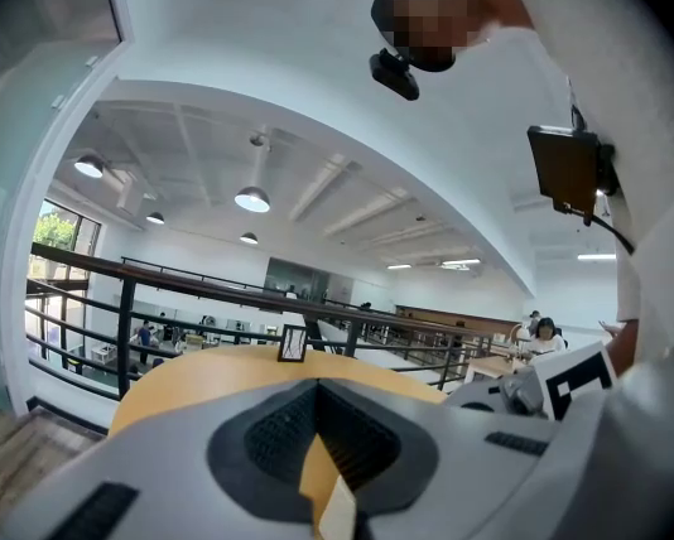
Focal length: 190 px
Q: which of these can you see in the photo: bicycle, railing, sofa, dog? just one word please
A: railing
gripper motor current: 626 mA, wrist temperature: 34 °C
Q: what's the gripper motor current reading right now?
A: 626 mA
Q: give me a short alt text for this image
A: wrist camera view of a gripper above a yellowish table by a railing in a bright indoor space.
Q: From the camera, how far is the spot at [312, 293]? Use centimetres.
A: ~608 centimeters
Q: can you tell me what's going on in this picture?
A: a gripper is held over a rounded yellowish tabletop next to a dark railing, with a big white room with hanging lamps and some people beyond it.
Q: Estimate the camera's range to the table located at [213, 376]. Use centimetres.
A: ~40 centimeters
